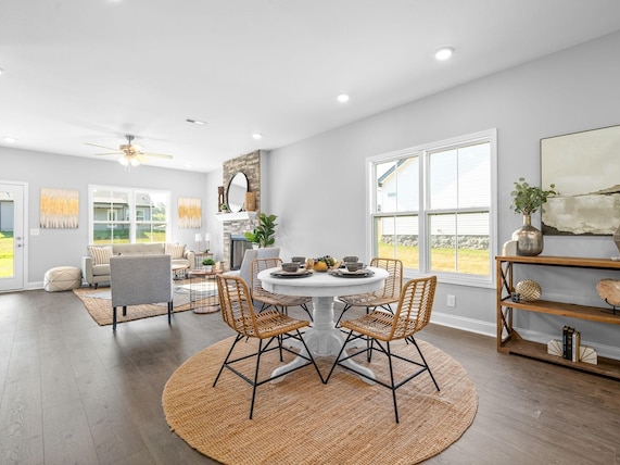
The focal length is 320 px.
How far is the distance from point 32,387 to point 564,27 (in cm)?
497

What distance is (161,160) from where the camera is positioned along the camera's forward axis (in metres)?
7.41

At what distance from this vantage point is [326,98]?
3915mm

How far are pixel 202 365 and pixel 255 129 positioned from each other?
3.68 metres

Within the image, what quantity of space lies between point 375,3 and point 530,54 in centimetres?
168

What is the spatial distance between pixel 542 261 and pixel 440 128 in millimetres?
1867

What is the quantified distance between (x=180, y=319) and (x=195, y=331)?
2.01 feet

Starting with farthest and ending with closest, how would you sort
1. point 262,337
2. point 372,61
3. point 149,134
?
point 149,134, point 372,61, point 262,337

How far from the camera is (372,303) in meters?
2.76

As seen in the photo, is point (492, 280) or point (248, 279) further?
point (248, 279)

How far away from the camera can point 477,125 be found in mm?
3362

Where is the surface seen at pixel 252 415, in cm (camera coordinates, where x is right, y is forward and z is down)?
(-35, 198, 113)

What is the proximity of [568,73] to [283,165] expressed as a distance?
436 cm

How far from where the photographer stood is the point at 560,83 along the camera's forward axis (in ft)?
9.19

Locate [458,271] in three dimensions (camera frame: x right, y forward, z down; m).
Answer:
(1.73, 3.60, 0.45)

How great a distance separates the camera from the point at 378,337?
202 cm

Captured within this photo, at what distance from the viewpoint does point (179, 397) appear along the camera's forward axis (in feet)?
7.37

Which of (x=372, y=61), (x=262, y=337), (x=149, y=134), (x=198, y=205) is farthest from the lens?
(x=198, y=205)

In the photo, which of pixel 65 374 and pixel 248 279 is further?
pixel 248 279

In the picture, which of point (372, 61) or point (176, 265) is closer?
point (372, 61)

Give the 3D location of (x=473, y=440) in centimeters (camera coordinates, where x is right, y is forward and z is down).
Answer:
(90, 171, 114)

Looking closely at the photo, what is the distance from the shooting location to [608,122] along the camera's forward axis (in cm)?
254

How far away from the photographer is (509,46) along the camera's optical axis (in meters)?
2.74
